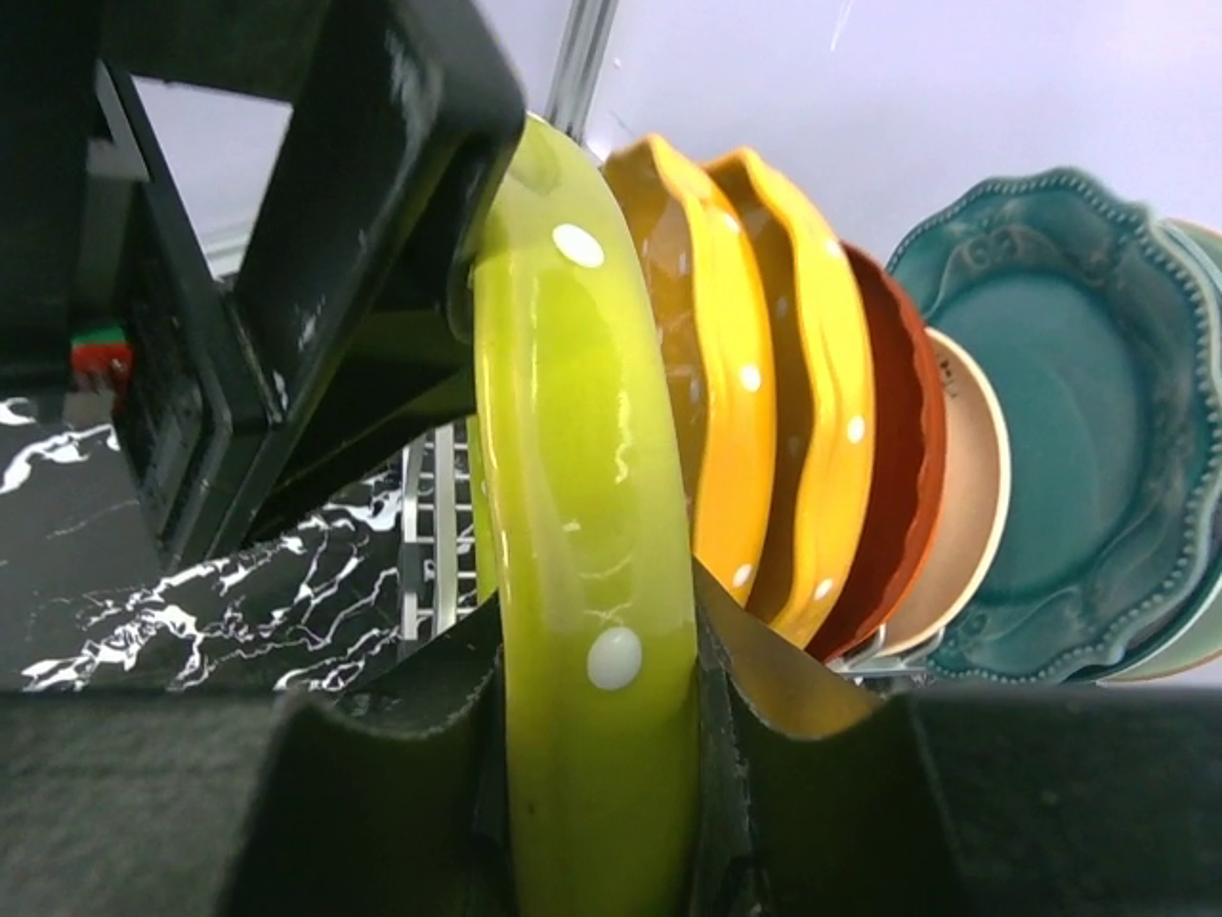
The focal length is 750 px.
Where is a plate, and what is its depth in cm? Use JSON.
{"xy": [1054, 277], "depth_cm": 28.2}
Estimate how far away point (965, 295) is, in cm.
33.0
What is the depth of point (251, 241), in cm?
8.8
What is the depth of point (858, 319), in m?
0.204
